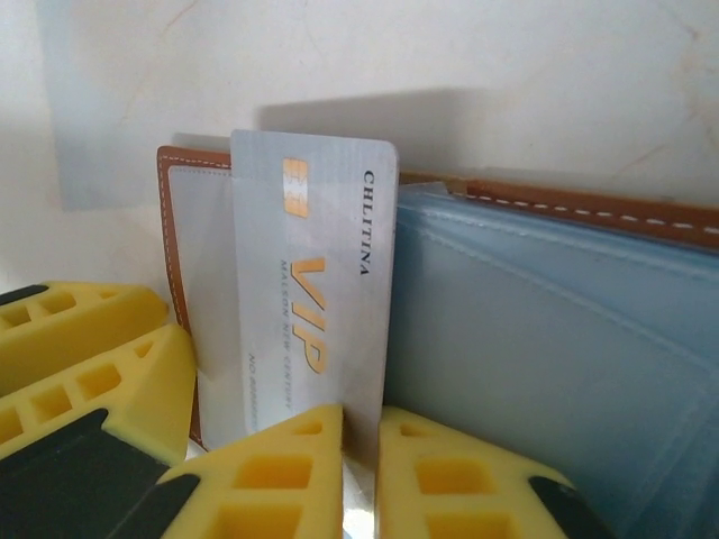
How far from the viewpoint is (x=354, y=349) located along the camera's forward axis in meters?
0.08

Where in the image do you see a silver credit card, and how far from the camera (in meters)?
(316, 282), 0.086 meters

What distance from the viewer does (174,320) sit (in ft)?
0.52

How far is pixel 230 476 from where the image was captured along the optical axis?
0.208 ft

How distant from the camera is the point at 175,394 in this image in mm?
132

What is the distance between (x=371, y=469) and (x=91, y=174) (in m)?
0.17

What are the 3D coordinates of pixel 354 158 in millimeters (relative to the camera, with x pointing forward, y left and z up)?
(73, 0, 18)

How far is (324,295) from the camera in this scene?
86 mm

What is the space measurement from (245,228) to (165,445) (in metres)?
0.07

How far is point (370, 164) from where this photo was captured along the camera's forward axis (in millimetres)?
71

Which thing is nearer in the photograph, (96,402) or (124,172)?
(96,402)

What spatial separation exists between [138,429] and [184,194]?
6.7cm

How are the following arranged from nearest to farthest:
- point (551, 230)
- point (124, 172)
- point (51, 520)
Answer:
point (551, 230), point (51, 520), point (124, 172)

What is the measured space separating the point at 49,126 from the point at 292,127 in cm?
16.9

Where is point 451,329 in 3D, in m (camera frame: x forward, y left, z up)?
(0.077, -0.016, -0.010)

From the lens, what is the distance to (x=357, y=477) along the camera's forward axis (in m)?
0.09

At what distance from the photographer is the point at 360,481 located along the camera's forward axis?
3.56 inches

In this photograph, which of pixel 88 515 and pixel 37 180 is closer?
pixel 88 515
